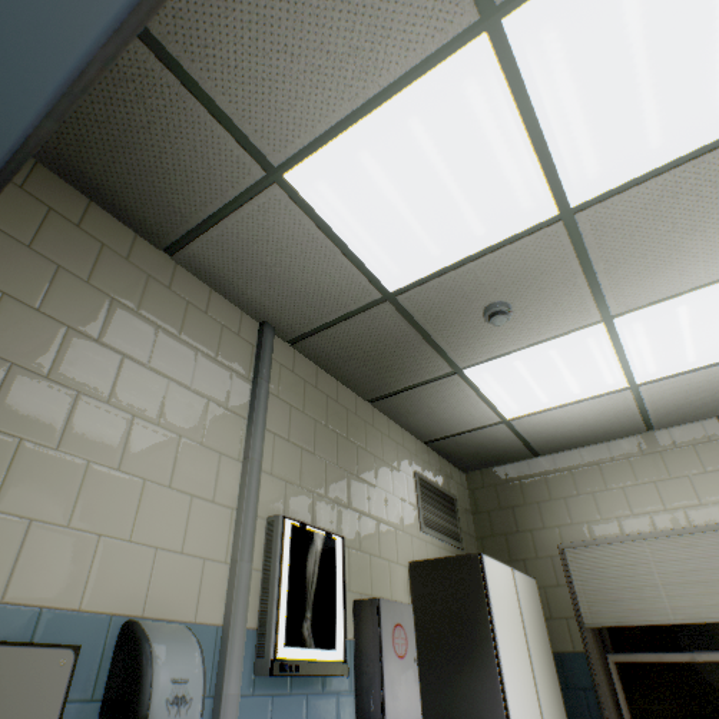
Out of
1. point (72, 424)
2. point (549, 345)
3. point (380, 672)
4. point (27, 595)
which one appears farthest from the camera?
point (549, 345)

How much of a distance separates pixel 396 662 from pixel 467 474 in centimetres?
278

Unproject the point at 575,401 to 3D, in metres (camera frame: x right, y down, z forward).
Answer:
(1.76, 0.35, 3.91)

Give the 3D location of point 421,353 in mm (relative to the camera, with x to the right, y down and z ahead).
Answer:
(425, -46, 3244)

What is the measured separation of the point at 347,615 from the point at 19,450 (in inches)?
78.7

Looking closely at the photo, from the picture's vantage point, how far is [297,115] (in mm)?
1842

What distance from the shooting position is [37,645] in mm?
1360

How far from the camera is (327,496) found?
291 cm

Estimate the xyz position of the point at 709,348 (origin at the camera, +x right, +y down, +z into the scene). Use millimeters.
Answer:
(2383, -75, 3310)

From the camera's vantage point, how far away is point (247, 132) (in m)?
1.89

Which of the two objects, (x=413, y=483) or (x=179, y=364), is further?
(x=413, y=483)

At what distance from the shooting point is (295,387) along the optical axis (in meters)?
3.02

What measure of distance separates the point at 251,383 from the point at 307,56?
1.65m

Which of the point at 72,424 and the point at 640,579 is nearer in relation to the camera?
the point at 72,424

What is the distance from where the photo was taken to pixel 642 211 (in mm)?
2319

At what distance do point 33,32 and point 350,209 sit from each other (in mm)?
1766

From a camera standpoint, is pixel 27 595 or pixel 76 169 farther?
pixel 76 169

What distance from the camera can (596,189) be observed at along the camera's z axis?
7.23 feet

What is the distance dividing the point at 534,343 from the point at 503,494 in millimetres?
2256

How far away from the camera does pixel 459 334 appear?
10.1 feet

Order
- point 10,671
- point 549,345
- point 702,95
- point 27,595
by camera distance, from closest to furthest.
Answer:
point 10,671 → point 27,595 → point 702,95 → point 549,345

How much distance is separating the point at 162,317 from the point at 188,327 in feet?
0.52

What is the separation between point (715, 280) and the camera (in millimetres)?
2743
